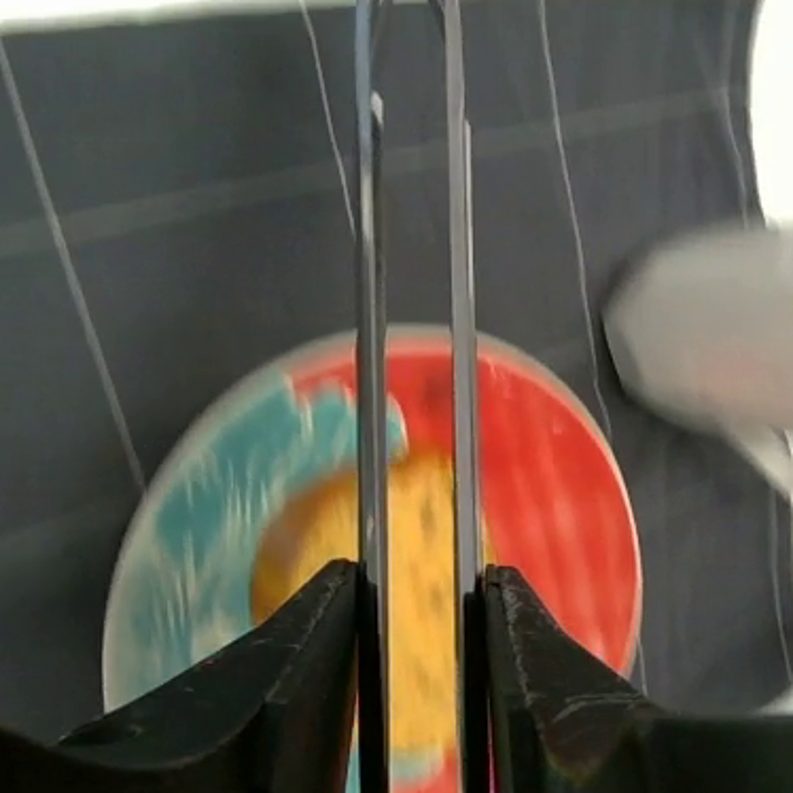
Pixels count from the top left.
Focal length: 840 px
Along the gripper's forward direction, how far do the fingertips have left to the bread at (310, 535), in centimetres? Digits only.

9.1

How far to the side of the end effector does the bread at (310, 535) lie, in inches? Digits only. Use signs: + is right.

-1.8

